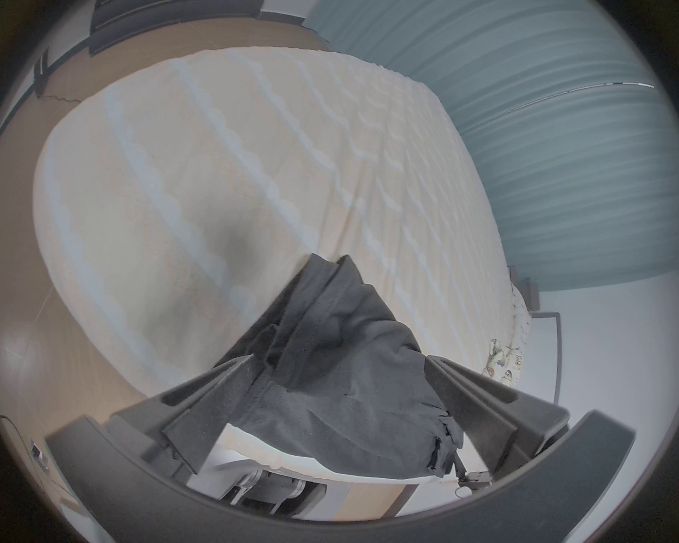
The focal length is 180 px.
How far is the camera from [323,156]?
0.186m

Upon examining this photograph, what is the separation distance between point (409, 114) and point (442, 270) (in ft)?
1.348

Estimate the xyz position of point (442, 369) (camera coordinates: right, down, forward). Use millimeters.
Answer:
(50, 47, 74)

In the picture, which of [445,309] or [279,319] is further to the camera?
[445,309]

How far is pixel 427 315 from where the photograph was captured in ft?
0.883

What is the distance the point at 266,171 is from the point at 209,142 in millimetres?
57

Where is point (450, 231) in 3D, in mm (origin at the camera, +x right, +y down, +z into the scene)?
(247, -90, 363)

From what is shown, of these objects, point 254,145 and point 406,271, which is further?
point 406,271

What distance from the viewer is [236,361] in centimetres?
7.8

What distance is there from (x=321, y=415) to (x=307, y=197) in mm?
201

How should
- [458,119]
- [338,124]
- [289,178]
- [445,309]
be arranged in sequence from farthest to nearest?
[458,119], [445,309], [338,124], [289,178]

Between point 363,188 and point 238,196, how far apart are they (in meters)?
0.144

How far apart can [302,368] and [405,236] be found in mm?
214

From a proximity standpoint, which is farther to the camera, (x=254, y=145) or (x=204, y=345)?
(x=254, y=145)

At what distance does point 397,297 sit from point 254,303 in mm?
170

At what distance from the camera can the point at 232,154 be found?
0.416 feet

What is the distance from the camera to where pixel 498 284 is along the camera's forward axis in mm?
742

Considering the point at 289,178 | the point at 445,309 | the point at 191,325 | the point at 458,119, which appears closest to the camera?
the point at 191,325

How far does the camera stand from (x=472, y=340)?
0.409m

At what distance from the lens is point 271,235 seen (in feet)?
0.468

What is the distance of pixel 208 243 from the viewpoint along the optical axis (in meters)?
0.113

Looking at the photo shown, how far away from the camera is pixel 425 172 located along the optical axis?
33.8 cm

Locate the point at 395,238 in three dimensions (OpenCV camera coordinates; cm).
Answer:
(7.6, -4.5, 23.8)
